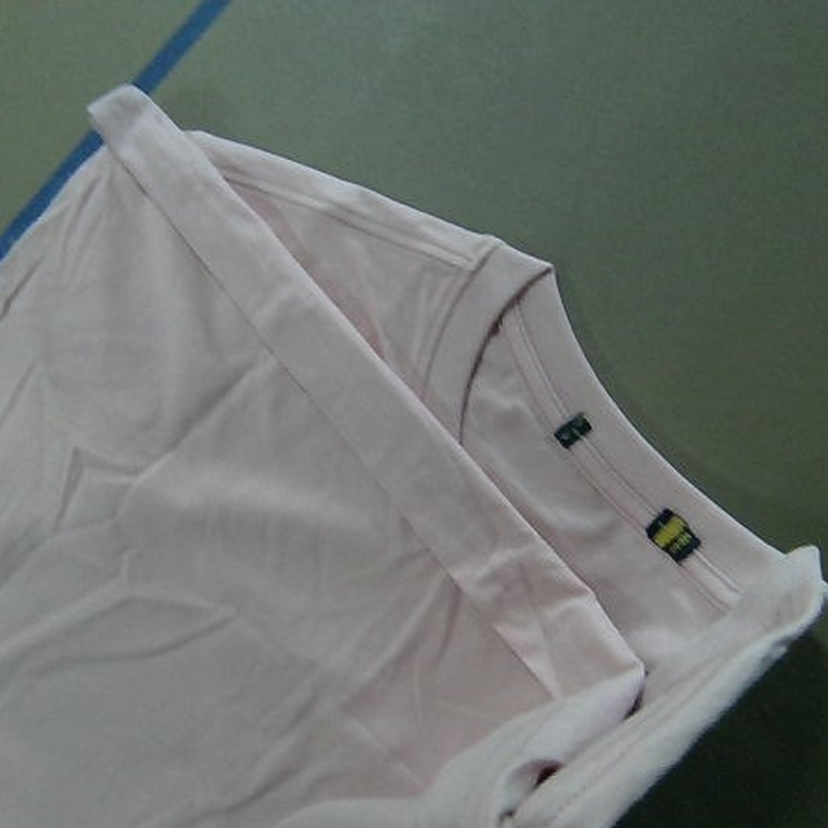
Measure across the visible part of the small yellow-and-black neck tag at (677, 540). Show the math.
Actual size ≈ 1.6 cm
Endpoints: (655, 518), (691, 553)
Size in pixels = √((691 − 655)² + (553 − 518)²) = 50 px
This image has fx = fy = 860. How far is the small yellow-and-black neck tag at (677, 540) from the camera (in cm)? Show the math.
Distance = focal length × actual size / size in pixels = 860 × 1.6 / 50 = 27.5 cm
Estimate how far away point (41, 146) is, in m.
0.388
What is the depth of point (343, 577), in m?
0.328
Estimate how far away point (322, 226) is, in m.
0.340
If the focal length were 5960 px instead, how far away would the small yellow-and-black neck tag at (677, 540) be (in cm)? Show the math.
Distance = focal length × actual size / size in pixels = 5960 × 1.6 / 50 = 190.7 cm
